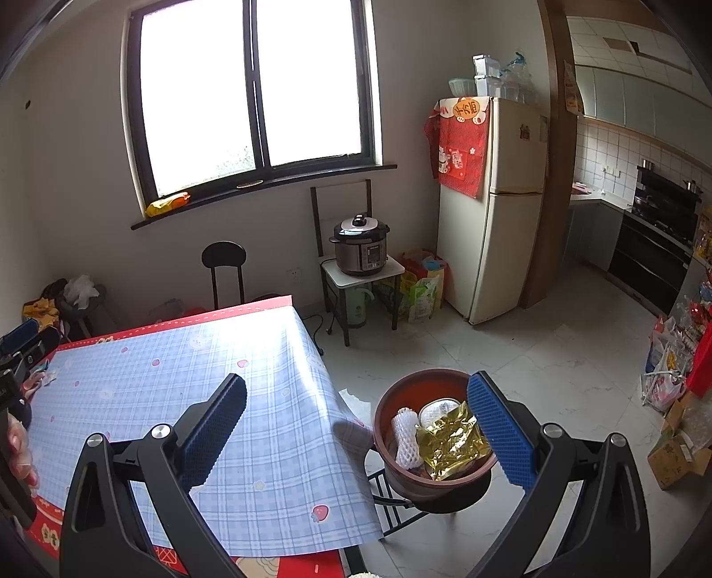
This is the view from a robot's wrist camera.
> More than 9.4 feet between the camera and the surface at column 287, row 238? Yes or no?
No.
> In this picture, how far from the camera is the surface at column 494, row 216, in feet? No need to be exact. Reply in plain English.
The surface at column 494, row 216 sits 4 feet from the camera.
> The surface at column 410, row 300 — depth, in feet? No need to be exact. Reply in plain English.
The z-distance from the camera to the surface at column 410, row 300 is 5 feet.
